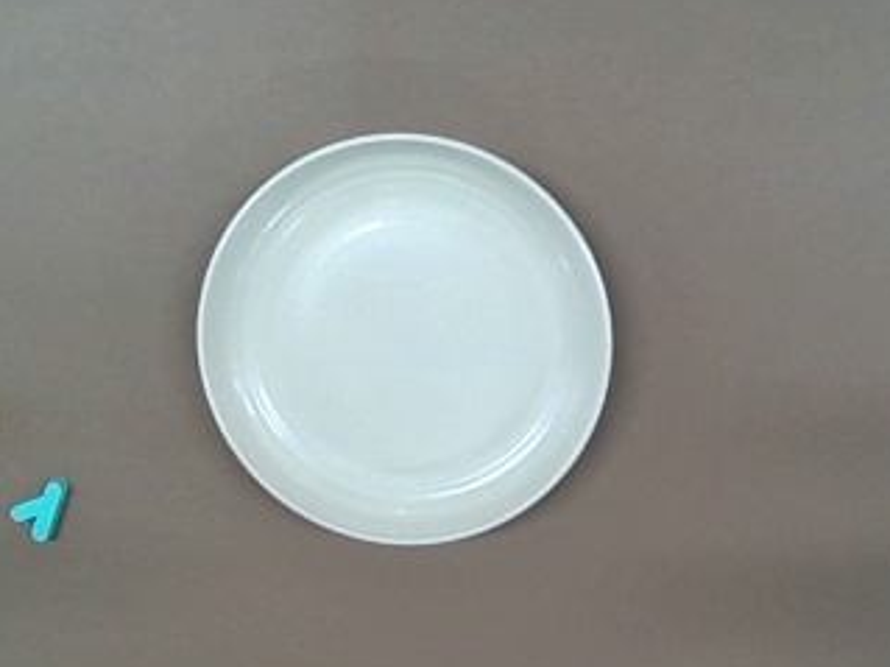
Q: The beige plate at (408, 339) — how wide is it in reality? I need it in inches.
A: approximately 8 in
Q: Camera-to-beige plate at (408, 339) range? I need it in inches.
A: approximately 21 in
